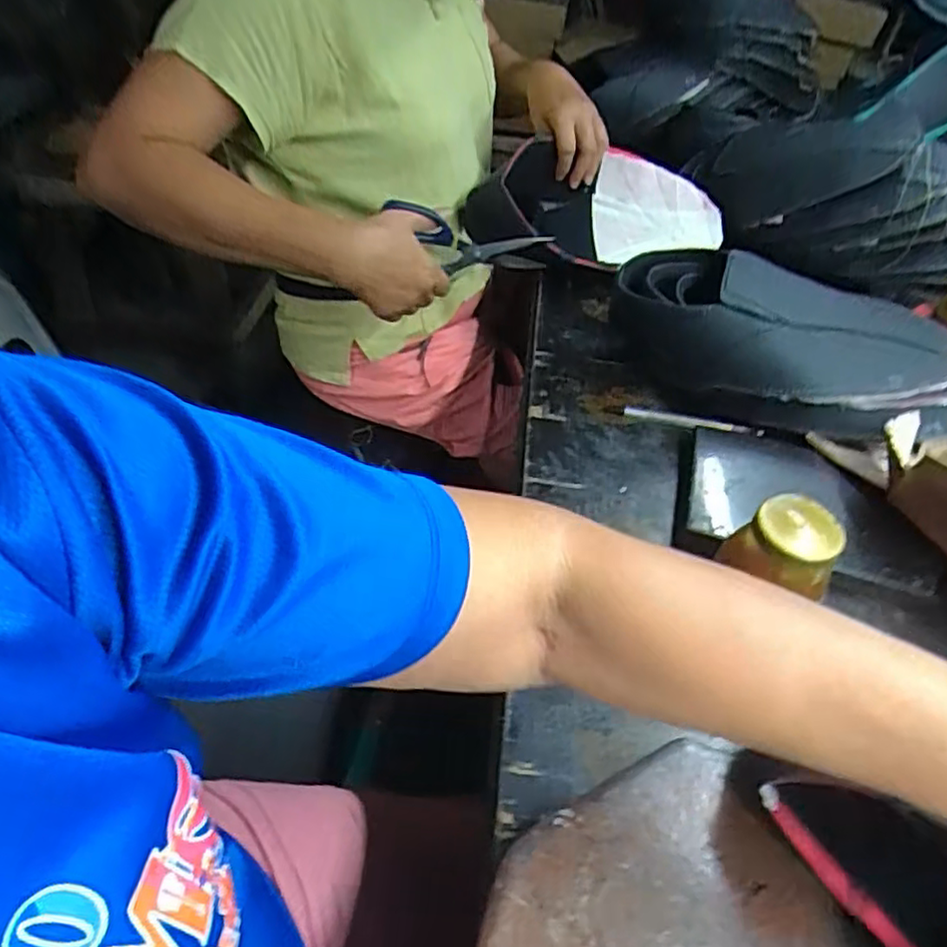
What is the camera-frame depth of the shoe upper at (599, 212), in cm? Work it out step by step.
Edge pixels: (463, 202), (723, 239)
Actual size parallel to the image plane ≈ 31.5 cm
Size in pixels = √((723 − 463)² + (239 − 202)²) = 263 px
Focal length ≈ 680 px
Depth = focal length × actual size / size in pixels = 680 × 31.5 / 263 = 81.4 cm
